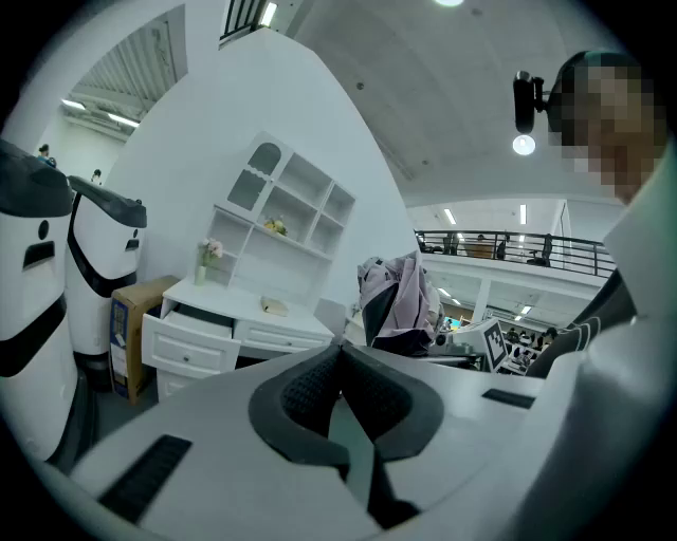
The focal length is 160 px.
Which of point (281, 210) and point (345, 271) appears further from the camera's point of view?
point (345, 271)

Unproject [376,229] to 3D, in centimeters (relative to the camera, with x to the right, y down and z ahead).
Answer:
(46.5, -52.6, 203.3)

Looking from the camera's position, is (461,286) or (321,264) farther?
(461,286)

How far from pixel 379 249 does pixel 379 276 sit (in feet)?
6.631

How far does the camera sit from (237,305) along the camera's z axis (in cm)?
85.6

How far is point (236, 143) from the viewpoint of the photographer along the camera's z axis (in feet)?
3.340

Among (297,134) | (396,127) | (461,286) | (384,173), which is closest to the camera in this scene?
(297,134)

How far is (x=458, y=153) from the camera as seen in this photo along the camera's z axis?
9.449ft

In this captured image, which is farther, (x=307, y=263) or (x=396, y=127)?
(x=396, y=127)

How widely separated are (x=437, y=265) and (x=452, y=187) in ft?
7.891

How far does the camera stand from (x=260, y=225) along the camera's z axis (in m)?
1.063

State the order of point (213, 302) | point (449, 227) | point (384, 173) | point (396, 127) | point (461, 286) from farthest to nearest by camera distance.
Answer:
point (449, 227)
point (461, 286)
point (396, 127)
point (384, 173)
point (213, 302)

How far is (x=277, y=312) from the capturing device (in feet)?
3.360

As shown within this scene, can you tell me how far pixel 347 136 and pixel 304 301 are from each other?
6.423 feet

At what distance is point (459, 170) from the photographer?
10.694 ft

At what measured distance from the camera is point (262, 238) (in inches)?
51.51

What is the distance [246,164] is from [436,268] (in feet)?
16.754

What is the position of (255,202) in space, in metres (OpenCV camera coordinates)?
(-0.605, -0.480, 1.005)

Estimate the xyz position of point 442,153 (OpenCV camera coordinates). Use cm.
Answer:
(259.0, -295.7, 310.9)

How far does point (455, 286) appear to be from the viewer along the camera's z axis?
168.25 inches

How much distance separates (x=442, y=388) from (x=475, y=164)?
5156mm

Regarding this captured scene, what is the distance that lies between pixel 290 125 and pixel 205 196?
100.8cm

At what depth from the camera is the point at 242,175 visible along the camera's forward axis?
921mm
